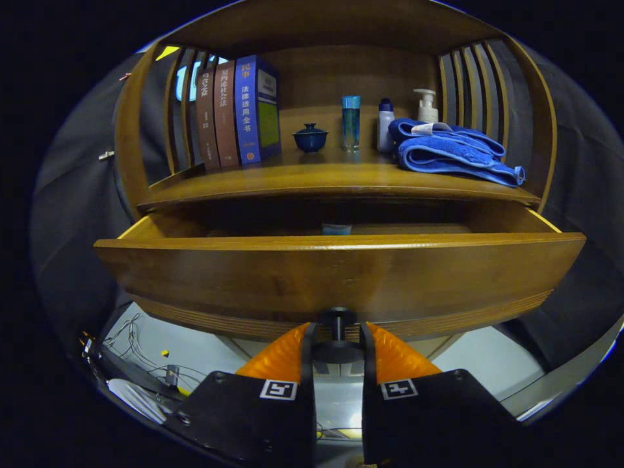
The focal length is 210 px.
blue towel position in the image	(455, 156)
closest between pixel (274, 168) and pixel (240, 195)	pixel (240, 195)
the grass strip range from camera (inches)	Not visible.
the drawer near (335, 276) camera range (inches)	4.7
